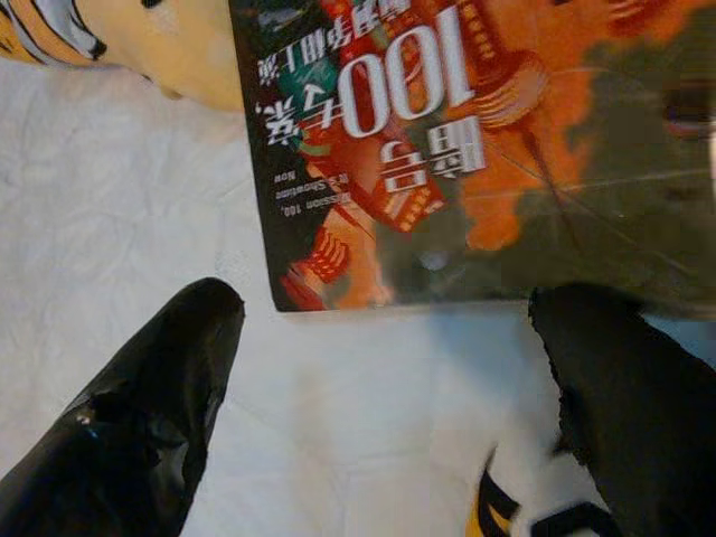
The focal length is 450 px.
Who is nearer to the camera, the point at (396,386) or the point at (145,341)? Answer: point at (145,341)
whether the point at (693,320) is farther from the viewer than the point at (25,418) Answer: No
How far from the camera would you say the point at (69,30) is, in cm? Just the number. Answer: 25.0
